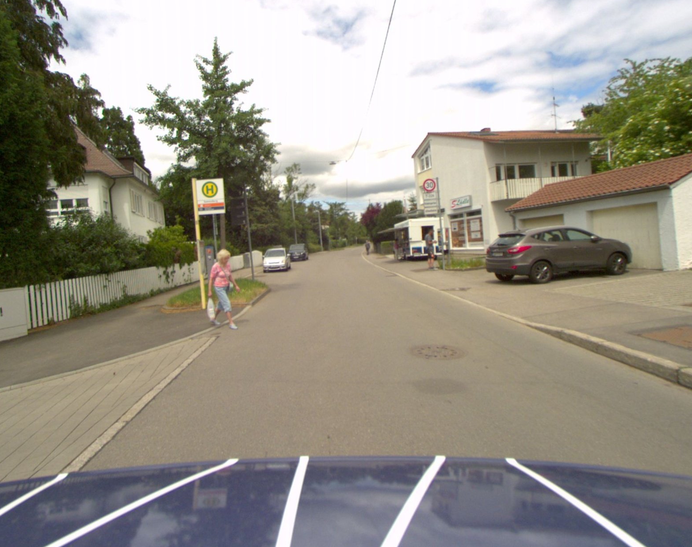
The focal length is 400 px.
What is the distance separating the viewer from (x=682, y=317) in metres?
7.36

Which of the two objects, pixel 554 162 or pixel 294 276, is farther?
pixel 554 162

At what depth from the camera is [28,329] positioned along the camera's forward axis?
346 inches

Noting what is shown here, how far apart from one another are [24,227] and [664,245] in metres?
17.2

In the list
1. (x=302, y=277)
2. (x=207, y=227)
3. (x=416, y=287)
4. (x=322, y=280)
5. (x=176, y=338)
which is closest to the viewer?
(x=176, y=338)

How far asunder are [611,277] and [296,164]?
54875 millimetres

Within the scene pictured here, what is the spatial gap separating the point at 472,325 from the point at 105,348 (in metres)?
7.27

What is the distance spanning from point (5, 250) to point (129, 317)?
3381 millimetres

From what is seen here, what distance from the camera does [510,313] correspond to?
9.39m

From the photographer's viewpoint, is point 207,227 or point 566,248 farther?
point 207,227

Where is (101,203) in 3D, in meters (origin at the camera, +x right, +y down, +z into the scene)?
(-13.97, -3.99, 21.28)

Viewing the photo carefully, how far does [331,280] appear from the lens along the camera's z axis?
20.2 m

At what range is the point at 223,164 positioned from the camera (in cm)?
1222

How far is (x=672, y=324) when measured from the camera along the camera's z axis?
697 centimetres

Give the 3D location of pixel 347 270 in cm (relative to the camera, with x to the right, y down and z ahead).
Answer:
(-10, -22, 2604)

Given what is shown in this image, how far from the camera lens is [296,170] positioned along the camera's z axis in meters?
62.4

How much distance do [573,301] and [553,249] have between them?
3172 millimetres

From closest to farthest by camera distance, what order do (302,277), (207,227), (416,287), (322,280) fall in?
1. (416,287)
2. (322,280)
3. (302,277)
4. (207,227)

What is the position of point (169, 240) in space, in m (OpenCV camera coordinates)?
(-9.84, -1.84, 21.25)

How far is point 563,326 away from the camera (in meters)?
7.70

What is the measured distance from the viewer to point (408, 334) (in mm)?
7895

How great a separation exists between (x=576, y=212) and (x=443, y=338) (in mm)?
10909

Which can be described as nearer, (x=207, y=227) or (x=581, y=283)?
(x=581, y=283)
